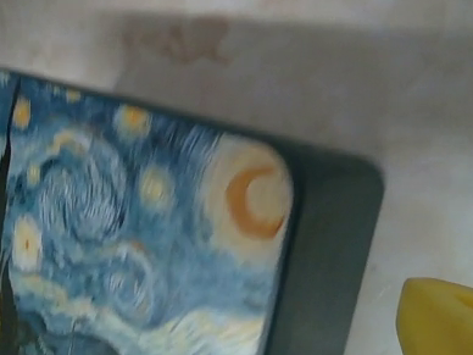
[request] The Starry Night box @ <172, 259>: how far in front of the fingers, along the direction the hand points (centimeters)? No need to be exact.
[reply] Around 5 cm to go.
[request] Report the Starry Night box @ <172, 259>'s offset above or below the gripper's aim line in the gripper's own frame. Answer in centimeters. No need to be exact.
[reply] Shift 3 cm down.
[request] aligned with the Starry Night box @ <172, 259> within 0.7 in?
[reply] nope
